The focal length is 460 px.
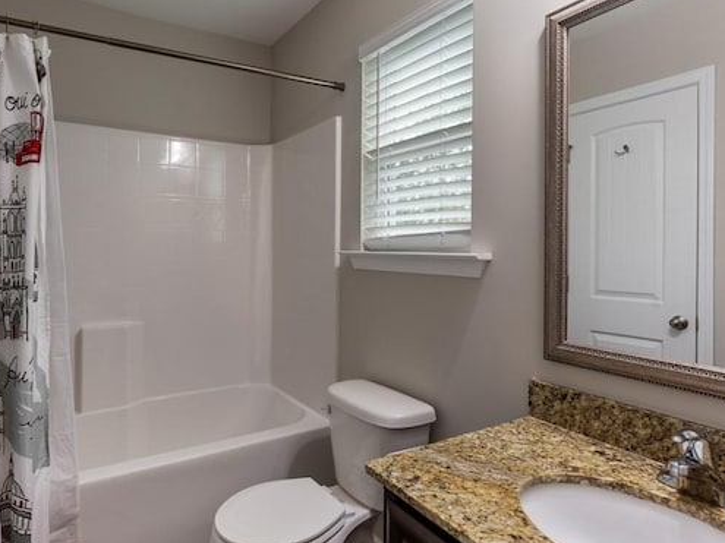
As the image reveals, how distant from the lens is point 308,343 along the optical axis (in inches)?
96.0

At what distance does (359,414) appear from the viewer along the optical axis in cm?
162

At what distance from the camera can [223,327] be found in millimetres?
2714

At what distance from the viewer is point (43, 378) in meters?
1.41

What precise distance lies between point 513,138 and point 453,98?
322 millimetres

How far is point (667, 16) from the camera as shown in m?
1.10

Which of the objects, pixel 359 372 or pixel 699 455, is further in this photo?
pixel 359 372

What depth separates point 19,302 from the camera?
4.52 feet

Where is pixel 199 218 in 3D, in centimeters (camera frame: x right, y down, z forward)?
(-96, -31, 263)

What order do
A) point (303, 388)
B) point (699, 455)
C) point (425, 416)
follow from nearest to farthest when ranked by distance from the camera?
1. point (699, 455)
2. point (425, 416)
3. point (303, 388)

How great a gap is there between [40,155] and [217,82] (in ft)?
4.87

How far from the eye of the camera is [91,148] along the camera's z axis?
2.28 m

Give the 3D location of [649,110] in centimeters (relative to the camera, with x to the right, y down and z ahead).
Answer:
(65, -37, 112)

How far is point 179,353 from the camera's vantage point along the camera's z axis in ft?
8.41

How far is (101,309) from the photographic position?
2.32 m

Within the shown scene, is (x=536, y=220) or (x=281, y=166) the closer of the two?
(x=536, y=220)

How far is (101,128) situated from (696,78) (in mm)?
2449

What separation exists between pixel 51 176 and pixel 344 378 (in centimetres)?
144

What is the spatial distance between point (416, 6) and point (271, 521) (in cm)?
188

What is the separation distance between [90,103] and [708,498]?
281cm

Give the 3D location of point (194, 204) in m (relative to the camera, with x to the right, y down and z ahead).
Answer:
(-0.99, -0.39, 2.60)

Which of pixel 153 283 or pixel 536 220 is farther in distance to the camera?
pixel 153 283

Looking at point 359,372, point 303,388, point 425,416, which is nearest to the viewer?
point 425,416
